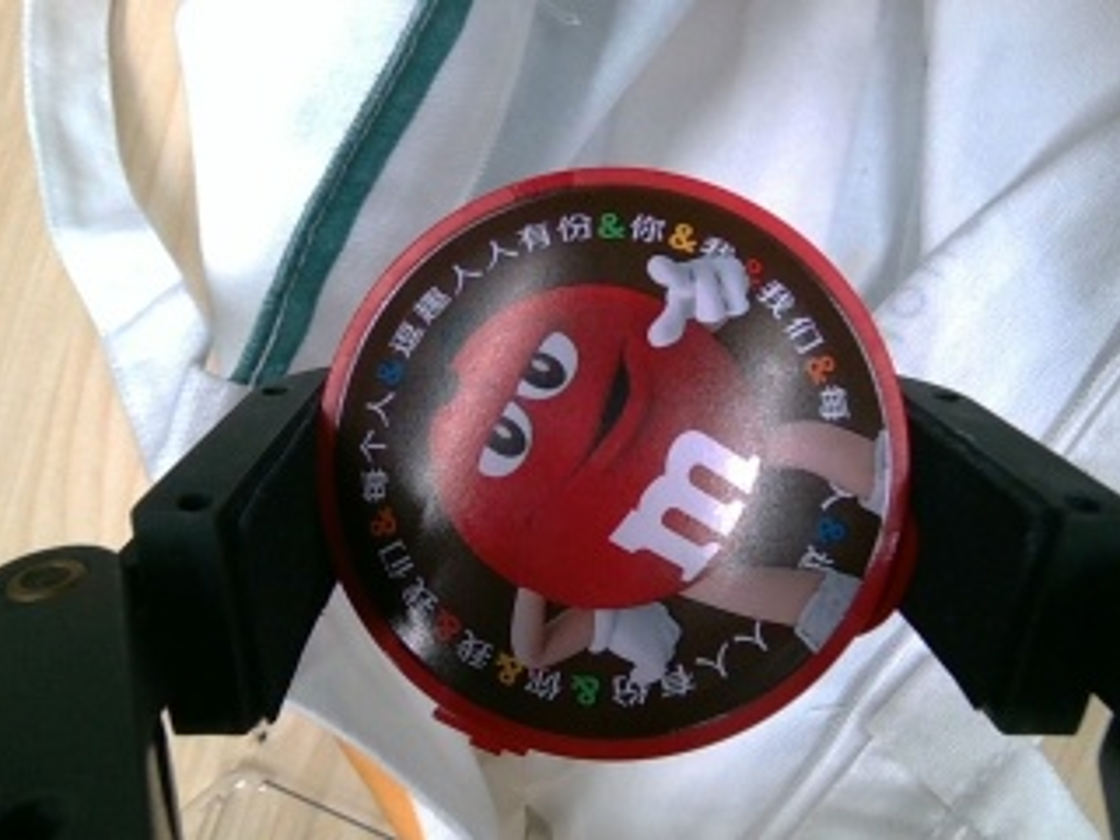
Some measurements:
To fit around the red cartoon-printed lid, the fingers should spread 6 cm.
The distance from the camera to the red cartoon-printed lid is 8 cm.
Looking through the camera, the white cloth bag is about 19 cm away.
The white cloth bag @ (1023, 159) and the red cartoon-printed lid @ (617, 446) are 18 cm apart.
